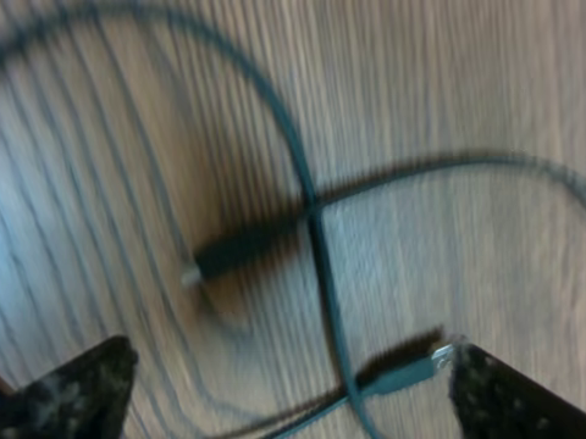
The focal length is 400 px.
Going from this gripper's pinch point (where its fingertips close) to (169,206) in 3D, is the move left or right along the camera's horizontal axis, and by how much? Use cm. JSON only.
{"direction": "left", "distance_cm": 4.0}

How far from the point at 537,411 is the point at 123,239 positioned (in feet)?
0.380

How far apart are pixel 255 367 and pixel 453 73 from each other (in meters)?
0.133

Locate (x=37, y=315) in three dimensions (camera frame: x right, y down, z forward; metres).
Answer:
(-0.080, 0.030, 0.123)

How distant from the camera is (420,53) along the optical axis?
0.470ft

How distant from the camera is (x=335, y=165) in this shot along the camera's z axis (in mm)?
142

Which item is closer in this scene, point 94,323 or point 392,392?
point 94,323

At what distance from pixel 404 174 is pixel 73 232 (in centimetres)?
11.5

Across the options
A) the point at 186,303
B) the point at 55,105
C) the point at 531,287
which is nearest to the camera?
the point at 55,105

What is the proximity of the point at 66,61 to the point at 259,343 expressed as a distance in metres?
0.110

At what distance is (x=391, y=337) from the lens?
0.529 ft

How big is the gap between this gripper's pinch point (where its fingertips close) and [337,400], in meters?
0.077

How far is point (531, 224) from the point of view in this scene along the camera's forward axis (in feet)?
0.564

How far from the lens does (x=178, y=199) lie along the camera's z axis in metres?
0.129

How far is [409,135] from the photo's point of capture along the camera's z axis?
0.485ft

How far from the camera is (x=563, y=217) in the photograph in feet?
0.579

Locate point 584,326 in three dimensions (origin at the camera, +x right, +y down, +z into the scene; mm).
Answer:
(144, 53, 193)

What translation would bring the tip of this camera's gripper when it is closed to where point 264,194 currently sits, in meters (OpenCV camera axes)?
(-0.010, -0.043, 0.041)

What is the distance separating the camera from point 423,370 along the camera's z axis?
0.546ft

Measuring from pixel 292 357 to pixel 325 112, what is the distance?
9.1 cm

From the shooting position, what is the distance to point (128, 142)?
12.2 cm

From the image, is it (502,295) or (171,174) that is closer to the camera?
(171,174)

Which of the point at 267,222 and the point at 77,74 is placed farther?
the point at 267,222

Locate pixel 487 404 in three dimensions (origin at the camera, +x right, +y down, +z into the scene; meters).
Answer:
(0.039, 0.037, 0.077)

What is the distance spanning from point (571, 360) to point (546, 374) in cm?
1.7

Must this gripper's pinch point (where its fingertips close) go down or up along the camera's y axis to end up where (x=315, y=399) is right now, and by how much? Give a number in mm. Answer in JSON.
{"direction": "down", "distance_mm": 38}

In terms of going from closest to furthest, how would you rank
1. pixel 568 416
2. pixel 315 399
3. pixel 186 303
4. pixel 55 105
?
pixel 568 416, pixel 55 105, pixel 186 303, pixel 315 399
